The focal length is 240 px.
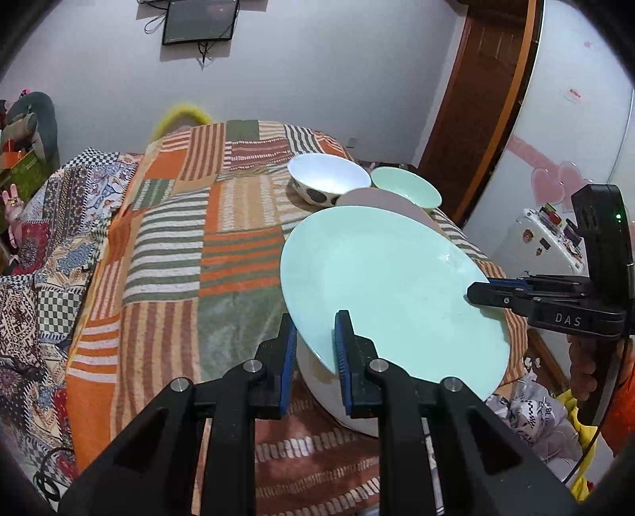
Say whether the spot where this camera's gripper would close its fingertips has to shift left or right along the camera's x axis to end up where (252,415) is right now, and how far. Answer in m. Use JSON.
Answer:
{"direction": "left", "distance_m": 0.019}

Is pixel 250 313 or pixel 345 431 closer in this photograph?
pixel 345 431

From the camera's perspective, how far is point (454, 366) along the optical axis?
12.9 centimetres

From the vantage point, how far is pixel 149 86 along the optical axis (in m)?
0.87

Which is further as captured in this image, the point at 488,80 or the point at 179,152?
the point at 488,80

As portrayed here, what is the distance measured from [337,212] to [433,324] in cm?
11.1

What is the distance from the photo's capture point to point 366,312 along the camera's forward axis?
0.14 m

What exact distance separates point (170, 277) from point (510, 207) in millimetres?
1488

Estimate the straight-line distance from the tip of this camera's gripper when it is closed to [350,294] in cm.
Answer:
3.0

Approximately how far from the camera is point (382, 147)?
201.0 centimetres

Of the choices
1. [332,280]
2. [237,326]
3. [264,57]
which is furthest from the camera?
[264,57]

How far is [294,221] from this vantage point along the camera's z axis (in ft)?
1.20

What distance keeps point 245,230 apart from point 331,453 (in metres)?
0.31

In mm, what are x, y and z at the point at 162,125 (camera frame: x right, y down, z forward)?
(-928, -776, 1073)

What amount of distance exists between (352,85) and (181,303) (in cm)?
182.0

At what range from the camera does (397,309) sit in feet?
0.50

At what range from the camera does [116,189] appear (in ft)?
1.72

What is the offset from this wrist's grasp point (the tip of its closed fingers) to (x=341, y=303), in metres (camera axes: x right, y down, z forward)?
(0.014, -0.007, 0.011)

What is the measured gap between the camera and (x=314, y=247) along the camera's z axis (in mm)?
159

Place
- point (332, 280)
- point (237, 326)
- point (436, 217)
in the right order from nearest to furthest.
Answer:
1. point (332, 280)
2. point (237, 326)
3. point (436, 217)

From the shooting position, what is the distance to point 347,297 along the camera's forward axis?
14.6 cm

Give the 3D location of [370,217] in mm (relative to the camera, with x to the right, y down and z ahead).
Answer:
(43, -32, 198)

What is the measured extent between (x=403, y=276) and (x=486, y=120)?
2.13 m

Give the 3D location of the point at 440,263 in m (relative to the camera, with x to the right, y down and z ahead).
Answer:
(0.105, 0.006, 0.191)

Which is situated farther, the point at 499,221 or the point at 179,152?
the point at 499,221

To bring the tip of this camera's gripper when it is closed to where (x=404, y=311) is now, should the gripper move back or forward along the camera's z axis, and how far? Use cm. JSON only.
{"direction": "forward", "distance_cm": 2.3}

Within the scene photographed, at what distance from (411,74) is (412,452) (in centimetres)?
229.7
